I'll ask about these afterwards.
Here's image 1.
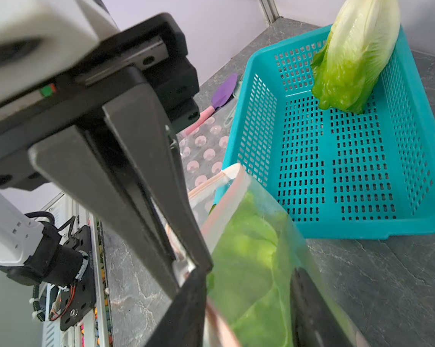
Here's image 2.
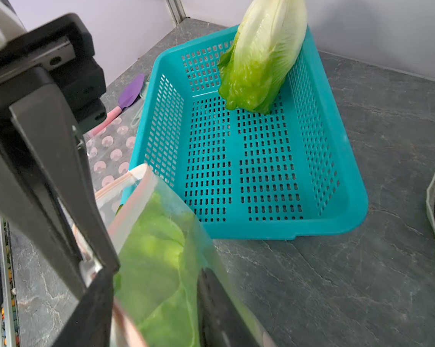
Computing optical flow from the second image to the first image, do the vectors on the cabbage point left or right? right
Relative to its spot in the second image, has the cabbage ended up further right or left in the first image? right
